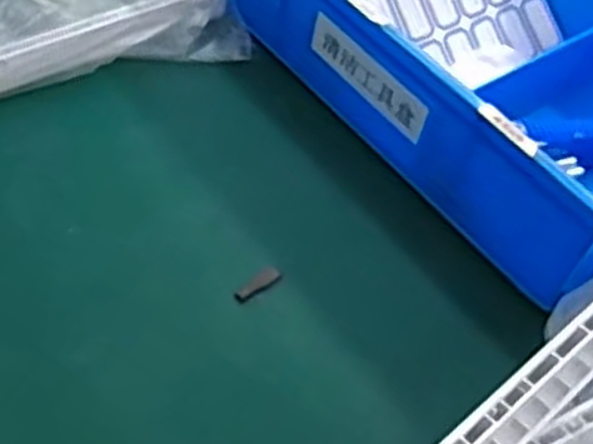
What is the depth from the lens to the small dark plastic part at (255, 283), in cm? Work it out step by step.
Edges: (235, 300), (279, 269)
Real size across the line of sight ≈ 3.0 cm
Size in pixels = √((279 - 235)² + (300 - 269)²) = 54 px
Focal length ≈ 880 px
Depth = focal length × real size / size in pixels = 880 × 3.0 / 54 = 48.9 cm
